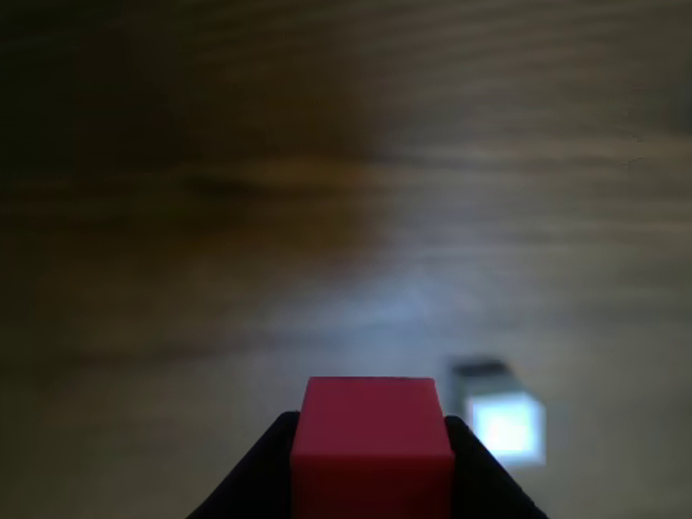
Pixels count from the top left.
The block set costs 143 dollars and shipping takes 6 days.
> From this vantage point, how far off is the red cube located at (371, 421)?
8.6 centimetres
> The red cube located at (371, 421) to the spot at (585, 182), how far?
16.5 centimetres
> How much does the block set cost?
The block set costs 143 dollars.
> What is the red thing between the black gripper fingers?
A red cube
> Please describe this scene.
A red block sits between two black gripper fingers at the bottom of the view. Behind it is a blurry brown wooden surface, dark at the upper left. A small grey block with a bright, whitish face is on the surface to the right of the red one.
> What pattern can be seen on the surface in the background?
It has a blurry wood grain with darker streaks running across it.
